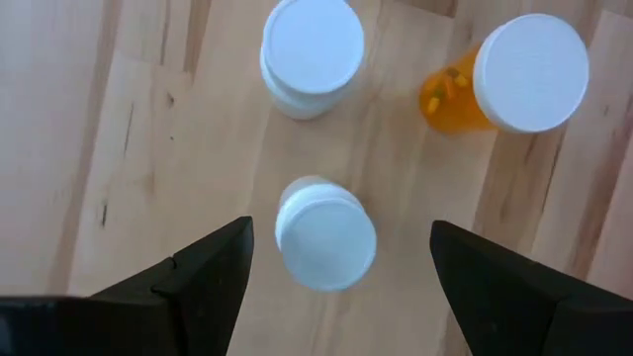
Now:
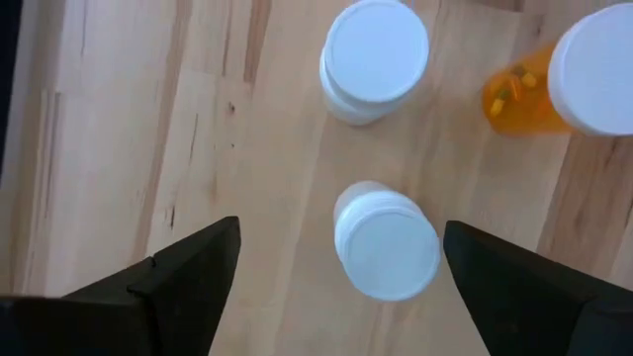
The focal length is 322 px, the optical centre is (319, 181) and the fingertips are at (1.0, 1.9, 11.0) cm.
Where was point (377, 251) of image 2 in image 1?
[316, 242]
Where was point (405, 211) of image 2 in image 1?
[343, 202]
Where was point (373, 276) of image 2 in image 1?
[314, 267]
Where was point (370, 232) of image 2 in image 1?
[311, 223]
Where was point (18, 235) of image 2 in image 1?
out of view
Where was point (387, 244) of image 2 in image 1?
[326, 235]
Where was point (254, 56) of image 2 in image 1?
[195, 45]
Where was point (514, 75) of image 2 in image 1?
[448, 76]
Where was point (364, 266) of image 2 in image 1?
[305, 257]
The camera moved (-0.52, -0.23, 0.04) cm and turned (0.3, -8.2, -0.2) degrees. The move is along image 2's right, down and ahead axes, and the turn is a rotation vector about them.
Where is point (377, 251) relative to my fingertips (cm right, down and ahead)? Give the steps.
Same point in image 1: (316, 242)
Lens distortion: small
Corrected for the turn = (316, 242) rotated by (-0.3, 8.2, 0.2) degrees = (362, 244)
Shift in x = 362 - 377 = -15 px
Pixels from centre = 362 - 319 = 43 px
Depth = (focal length * move right - pixels from centre * move ahead) / shift = (322 * (-0.52) - 43 * 0.04) / (-15) = (-167.44 - 1.72) / (-15) = -169.16 / (-15) = 11.3 cm
Right of the camera = (x - centre x) * depth / focal length = (377 - 319) * 11.3 / 322 = 2.0 cm
Down from the camera = (y - centre y) * depth / focal length = (251 - 181) * 11.3 / 322 = 2.5 cm
Offset = (right, down, depth) - fingertips = (2.0, 2.5, 11.3) - (1.0, 1.9, 11.0) = (1.0, 0.6, 0.3) cm
Would the fingertips close on that exact spot? yes
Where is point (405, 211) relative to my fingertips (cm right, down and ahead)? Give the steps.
Same point in image 1: (343, 202)
Lens distortion: small
Corrected for the turn = (343, 202) rotated by (-0.3, 8.2, 0.2) degrees = (390, 204)
Shift in x = 390 - 405 = -15 px
Pixels from centre = 390 - 319 = 71 px
Depth = (focal length * move right - pixels from centre * move ahead) / shift = (322 * (-0.52) - 71 * 0.04) / (-15) = (-167.44 - 2.84) / (-15) = -170.28 / (-15) = 11.4 cm
Right of the camera = (x - centre x) * depth / focal length = (405 - 319) * 11.4 / 322 = 3.0 cm
Down from the camera = (y - centre y) * depth / focal length = (211 - 181) * 11.4 / 322 = 1.1 cm
Offset = (right, down, depth) - fingertips = (3.0, 1.1, 11.4) - (1.0, 1.9, 11.0) = (2.0, -0.8, 0.4) cm
Would the fingertips close on that exact spot? maybe
